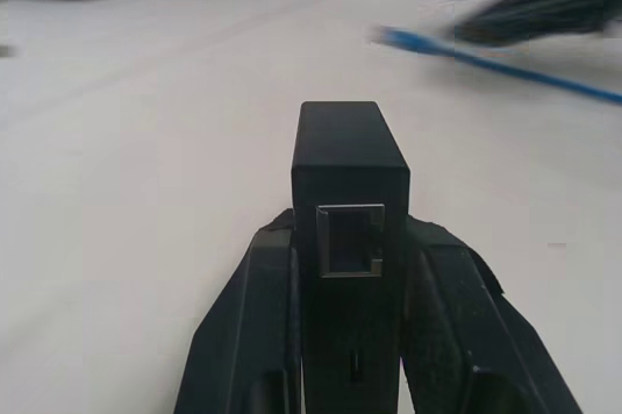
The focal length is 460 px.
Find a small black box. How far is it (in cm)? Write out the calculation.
Location: (350, 172)
Opposite edges: (299, 261), (405, 261)
Span in pixels = 405 - 299 = 106 px
True span: about 1.8 cm
Distance from the camera = focal length * true span / span in pixels = 460 * 1.8 / 106 = 7.8 cm
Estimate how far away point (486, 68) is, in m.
0.314
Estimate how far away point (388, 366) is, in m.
0.084
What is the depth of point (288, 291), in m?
0.069
